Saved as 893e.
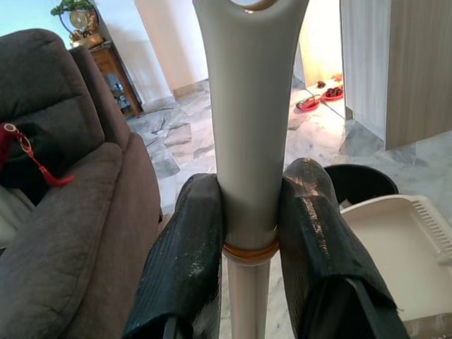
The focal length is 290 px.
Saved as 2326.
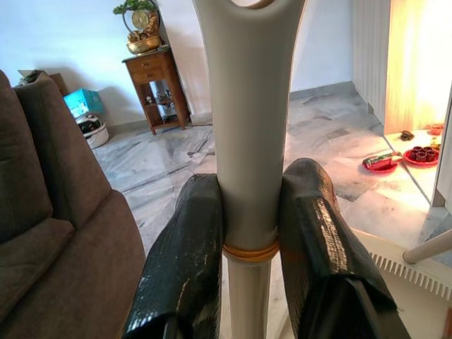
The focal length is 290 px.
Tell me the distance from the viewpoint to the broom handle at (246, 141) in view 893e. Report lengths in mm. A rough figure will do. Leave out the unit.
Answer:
76
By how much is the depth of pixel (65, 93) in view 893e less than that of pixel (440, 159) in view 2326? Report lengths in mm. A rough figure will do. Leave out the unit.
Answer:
161
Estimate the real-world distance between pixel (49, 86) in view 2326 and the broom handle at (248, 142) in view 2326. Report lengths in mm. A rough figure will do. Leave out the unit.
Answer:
894
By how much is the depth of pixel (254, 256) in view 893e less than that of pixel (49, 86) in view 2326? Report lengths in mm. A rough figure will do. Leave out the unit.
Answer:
688
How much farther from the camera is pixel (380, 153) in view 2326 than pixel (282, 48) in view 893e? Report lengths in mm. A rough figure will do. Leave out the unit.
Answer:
1493
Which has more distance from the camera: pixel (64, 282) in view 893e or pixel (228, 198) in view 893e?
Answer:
pixel (64, 282) in view 893e
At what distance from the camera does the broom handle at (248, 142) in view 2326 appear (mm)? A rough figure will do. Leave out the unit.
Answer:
76
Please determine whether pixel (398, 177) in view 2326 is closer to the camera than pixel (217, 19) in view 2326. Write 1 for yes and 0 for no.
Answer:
0
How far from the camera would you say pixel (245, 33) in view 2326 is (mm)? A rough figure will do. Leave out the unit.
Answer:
61
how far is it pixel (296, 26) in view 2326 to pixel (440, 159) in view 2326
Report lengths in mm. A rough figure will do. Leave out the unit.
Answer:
1251
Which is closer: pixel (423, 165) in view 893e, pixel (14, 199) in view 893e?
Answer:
pixel (14, 199) in view 893e
